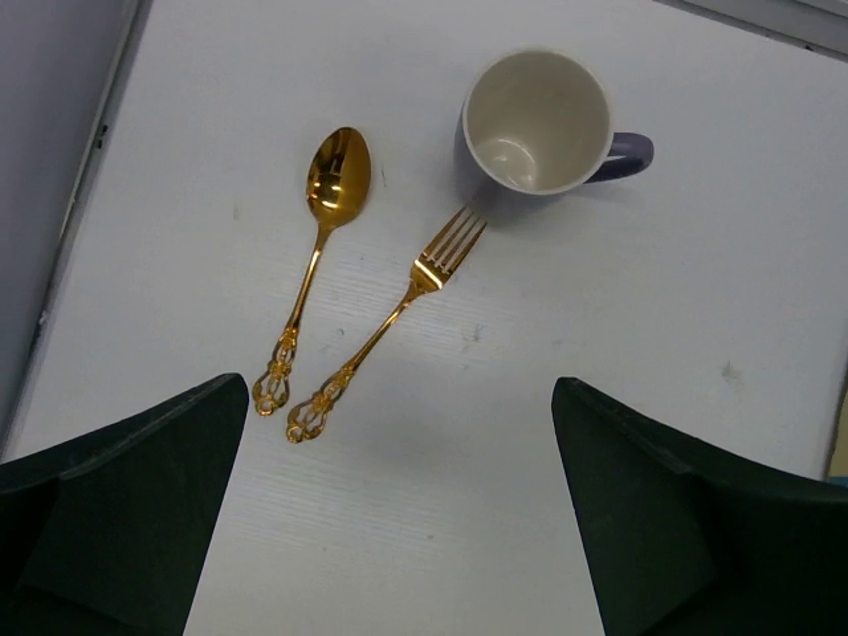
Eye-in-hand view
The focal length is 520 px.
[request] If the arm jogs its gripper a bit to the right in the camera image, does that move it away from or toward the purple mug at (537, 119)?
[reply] toward
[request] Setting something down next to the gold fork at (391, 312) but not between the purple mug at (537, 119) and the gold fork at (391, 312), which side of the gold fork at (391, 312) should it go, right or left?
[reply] left
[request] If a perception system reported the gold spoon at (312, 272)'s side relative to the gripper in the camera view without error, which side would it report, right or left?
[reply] left
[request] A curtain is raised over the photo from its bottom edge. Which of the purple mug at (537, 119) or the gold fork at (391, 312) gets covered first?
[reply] the gold fork
